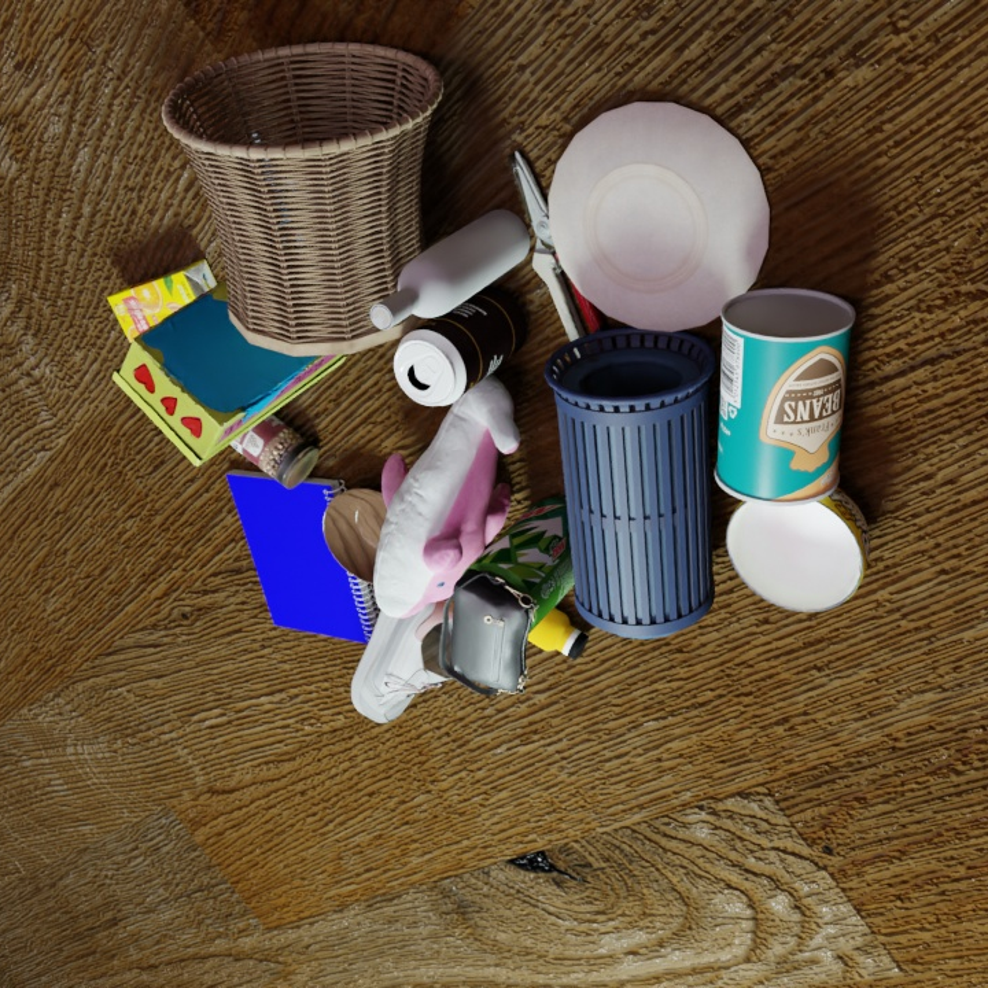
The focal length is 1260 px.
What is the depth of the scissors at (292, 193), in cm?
121.7
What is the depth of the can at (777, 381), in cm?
99.7
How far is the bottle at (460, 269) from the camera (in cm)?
105.3
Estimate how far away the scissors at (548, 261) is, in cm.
109.3
